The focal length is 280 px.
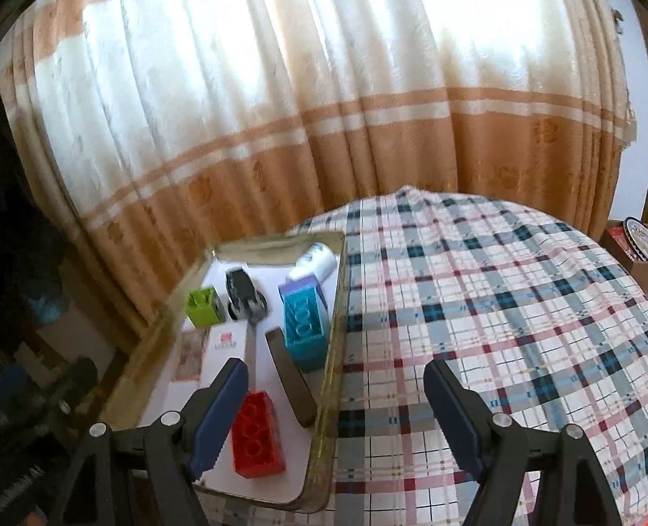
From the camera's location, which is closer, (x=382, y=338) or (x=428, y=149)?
(x=382, y=338)

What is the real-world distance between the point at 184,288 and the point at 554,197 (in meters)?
0.93

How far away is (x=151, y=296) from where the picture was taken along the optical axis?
2.968 ft

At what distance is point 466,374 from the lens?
7.66 inches

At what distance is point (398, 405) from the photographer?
7.53 inches

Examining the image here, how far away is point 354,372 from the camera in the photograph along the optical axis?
0.23 metres

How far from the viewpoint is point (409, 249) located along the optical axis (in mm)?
351

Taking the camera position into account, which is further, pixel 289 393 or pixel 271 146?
pixel 271 146

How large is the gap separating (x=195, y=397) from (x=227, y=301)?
0.26m

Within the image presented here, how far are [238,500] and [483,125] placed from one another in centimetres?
72.8

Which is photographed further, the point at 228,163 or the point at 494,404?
the point at 228,163

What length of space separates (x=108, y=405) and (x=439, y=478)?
0.28 meters

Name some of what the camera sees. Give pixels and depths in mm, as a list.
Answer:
- plaid-covered table (490, 338): 214 mm
- dark bar (291, 379): 198 mm
- red brick (257, 435): 161 mm

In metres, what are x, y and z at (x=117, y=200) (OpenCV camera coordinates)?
(-0.679, -0.223, 0.715)

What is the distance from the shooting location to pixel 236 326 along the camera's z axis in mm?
255

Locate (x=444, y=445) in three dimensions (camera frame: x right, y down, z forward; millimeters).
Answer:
(86, 129, 153)

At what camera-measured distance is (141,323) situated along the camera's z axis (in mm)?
1003

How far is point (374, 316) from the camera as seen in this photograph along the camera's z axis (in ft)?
0.91
